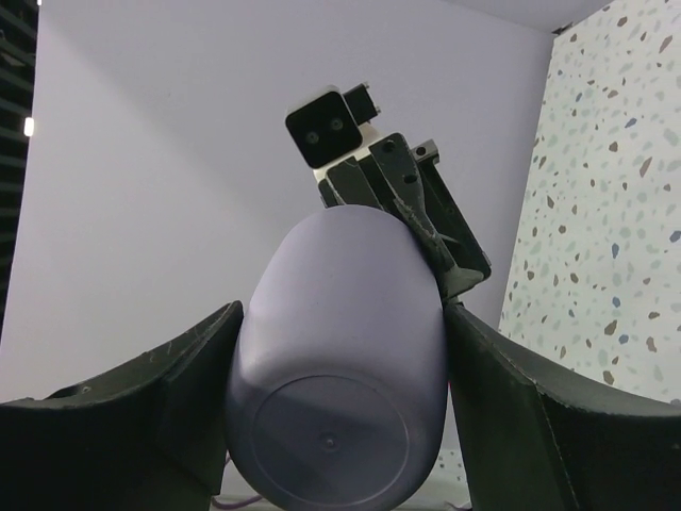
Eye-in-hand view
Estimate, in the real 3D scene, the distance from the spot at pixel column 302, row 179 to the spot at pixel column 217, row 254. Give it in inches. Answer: 8.3 inches
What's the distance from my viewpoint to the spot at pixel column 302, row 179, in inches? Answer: 31.0 inches
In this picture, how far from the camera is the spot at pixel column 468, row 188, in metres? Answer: 0.844 metres
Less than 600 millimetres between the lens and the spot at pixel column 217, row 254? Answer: No
